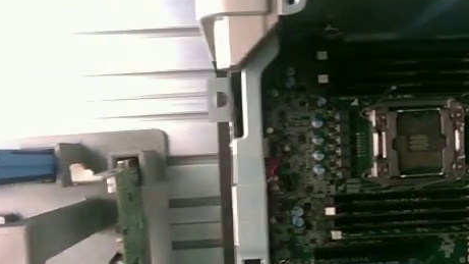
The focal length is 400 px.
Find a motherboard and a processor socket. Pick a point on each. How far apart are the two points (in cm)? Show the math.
Motherboard: at (416, 168), depth ≈ 36.7 cm
Processor socket: at (418, 134), depth ≈ 36.8 cm
Offset in the image plane ≈ 3.2 cm
Depth offset = 36.8 - 36.7 = 0.1 cm
Total distance = sqrt(offset in the image plane^2 + depth offset^2) = sqrt(3.2^2 + 0.1^2) = 3.2 cm
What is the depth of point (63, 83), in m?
0.38
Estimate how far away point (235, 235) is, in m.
0.21
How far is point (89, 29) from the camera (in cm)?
37.5
